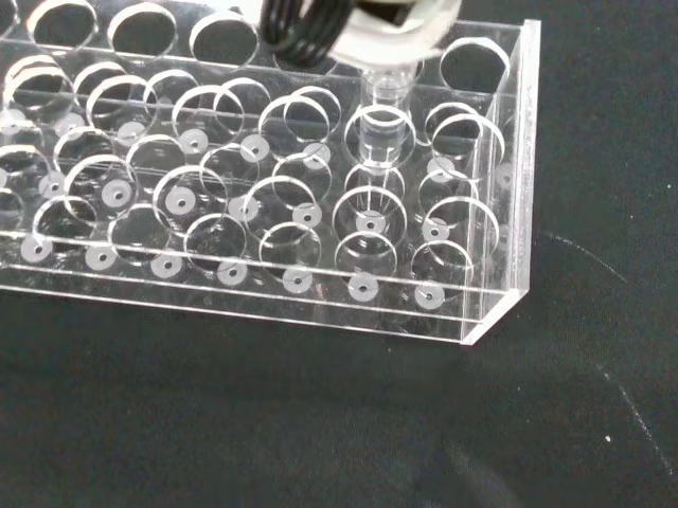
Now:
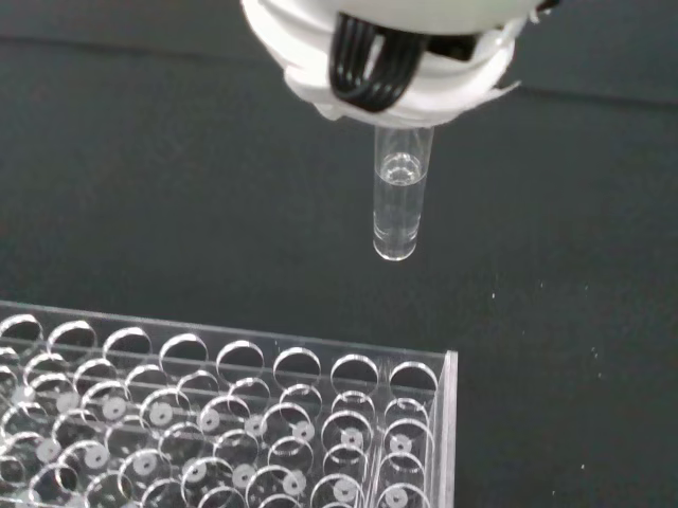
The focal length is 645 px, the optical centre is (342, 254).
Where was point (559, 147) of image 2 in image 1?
out of view
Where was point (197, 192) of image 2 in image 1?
out of view
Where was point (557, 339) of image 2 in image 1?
[641, 41]
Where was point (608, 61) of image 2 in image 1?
out of view
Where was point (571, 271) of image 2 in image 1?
out of view
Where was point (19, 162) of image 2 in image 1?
out of view
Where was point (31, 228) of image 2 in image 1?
out of view
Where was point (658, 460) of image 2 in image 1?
out of view
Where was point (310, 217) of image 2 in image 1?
out of view
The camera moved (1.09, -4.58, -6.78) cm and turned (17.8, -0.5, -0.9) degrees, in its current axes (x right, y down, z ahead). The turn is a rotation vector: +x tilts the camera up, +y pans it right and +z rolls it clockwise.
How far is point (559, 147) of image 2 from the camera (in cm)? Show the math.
Match in image 1: out of view, so can't triangulate
Depth ≈ 44.1 cm
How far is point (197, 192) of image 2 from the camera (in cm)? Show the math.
Match in image 1: out of view, so can't triangulate
Depth ≈ 41.4 cm
